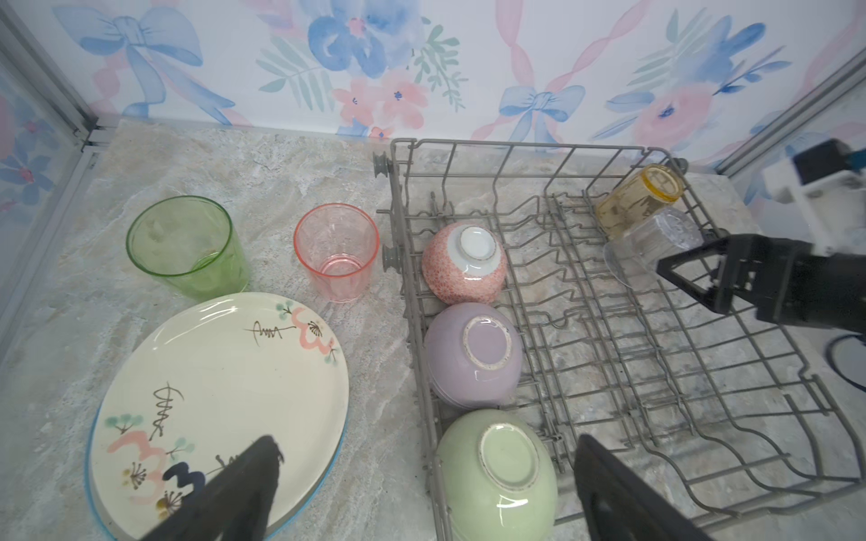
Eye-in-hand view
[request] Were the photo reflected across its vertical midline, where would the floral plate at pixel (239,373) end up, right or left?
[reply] right
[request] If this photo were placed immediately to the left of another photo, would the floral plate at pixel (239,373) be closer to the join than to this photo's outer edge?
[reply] no
